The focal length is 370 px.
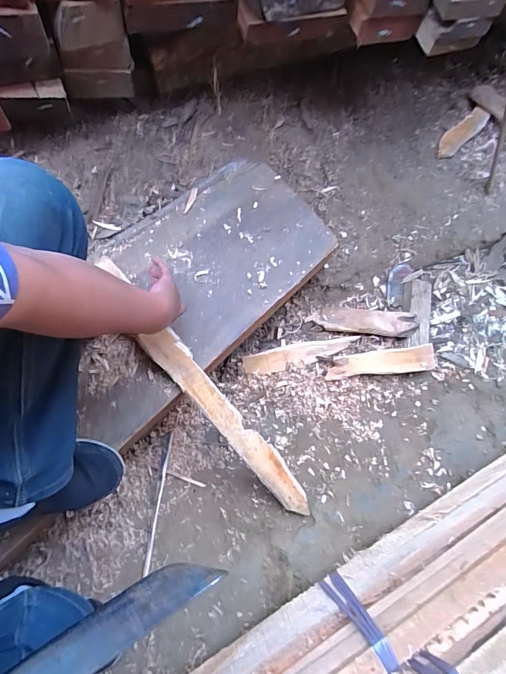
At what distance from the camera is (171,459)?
79.3cm

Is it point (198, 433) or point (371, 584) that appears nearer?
point (371, 584)

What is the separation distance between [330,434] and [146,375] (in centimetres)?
42.4

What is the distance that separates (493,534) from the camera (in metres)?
0.550

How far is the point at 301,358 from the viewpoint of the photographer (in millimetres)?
862

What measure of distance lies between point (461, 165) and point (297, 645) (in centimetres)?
111.5

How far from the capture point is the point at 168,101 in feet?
2.754

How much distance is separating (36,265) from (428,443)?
0.788m

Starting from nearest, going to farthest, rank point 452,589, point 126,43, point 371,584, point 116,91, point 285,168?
point 452,589 → point 371,584 → point 126,43 → point 116,91 → point 285,168

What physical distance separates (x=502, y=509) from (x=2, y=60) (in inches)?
43.89

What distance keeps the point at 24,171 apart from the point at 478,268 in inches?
40.16

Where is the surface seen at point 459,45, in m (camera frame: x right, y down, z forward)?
(0.404, -0.571, 0.724)

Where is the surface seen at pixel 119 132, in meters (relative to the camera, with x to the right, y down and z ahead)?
(-0.300, -0.460, 0.826)

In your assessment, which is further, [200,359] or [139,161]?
[139,161]

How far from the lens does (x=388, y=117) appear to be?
96.4cm

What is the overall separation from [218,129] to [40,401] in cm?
73.1

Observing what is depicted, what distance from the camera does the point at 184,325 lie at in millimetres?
689

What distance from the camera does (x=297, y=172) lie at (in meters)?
0.903

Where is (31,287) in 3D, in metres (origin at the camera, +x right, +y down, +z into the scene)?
(-0.173, -0.038, 0.286)

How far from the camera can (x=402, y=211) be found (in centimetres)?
92.2

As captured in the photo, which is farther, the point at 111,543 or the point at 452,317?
the point at 452,317

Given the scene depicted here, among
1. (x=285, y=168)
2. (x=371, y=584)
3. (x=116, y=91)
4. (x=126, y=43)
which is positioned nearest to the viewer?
(x=371, y=584)

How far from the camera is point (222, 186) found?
2.506 ft
